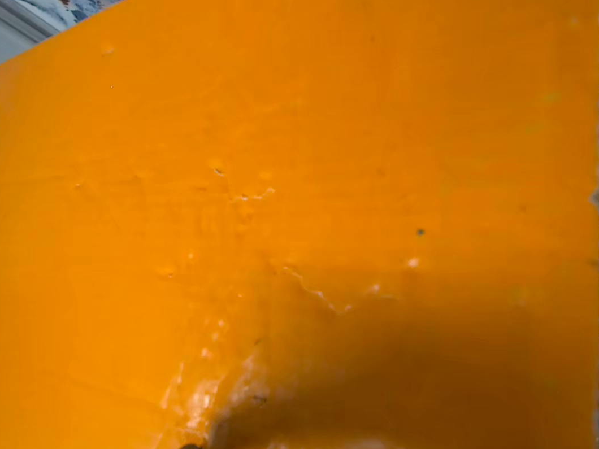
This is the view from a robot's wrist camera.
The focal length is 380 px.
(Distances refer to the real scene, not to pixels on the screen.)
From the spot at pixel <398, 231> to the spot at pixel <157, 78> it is 89 mm.
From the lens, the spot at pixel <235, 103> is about 99 mm away.
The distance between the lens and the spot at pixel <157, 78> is 122 mm.
